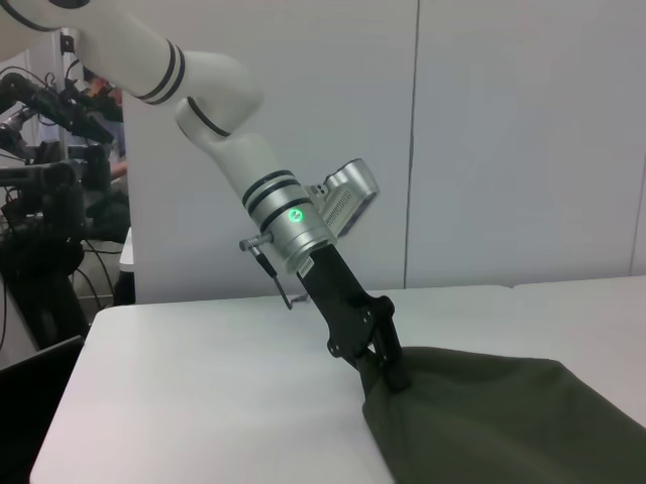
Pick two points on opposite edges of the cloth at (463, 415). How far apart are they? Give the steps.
Actual size ≈ 23.0 cm
Opposite edges: (364, 415), (626, 415)
Size in pixels = 626 - 364 = 262 px
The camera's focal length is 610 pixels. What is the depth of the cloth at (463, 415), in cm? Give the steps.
Depth = focal length · actual size / size in pixels = 610 · 23.0 / 262 = 53.5 cm
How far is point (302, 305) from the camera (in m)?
0.86
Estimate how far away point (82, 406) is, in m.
0.57
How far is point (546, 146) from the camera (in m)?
0.94
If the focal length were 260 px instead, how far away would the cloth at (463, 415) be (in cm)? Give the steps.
Depth = focal length · actual size / size in pixels = 260 · 23.0 / 262 = 22.8 cm
